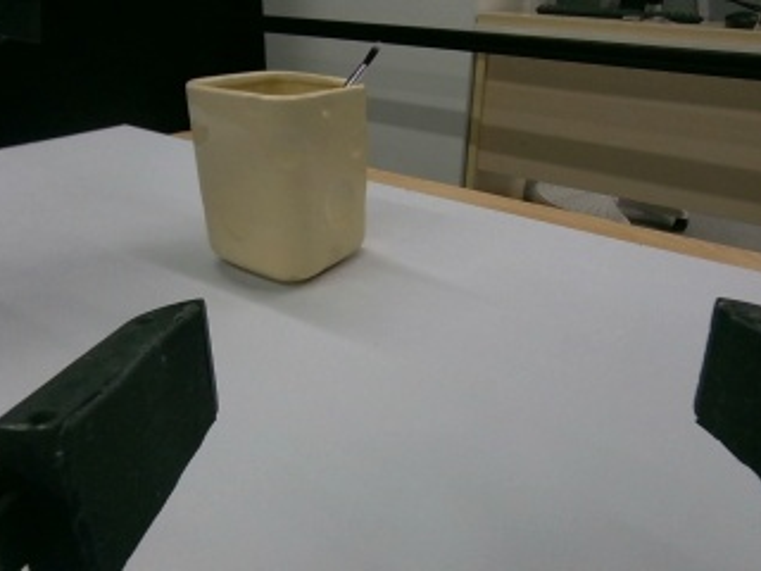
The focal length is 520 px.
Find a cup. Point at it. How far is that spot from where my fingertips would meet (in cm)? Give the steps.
Where the fingertips would meet: at (451, 315), depth ≈ 11.2 cm
Cup: at (279, 172), depth ≈ 27.1 cm
Forward = object depth − fingertip depth = 27.1 − 11.2 = 15.9 cm
Right of the fingertips ≈ -7.7 cm
Down from the fingertips ≈ -6.5 cm
Total distance = √(forward² + right² + down²) = √(15.9² + (-7.7)² + (-6.5)²) = 18.8 cm
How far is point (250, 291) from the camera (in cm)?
30.5
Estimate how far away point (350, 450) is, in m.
0.202
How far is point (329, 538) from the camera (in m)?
0.169
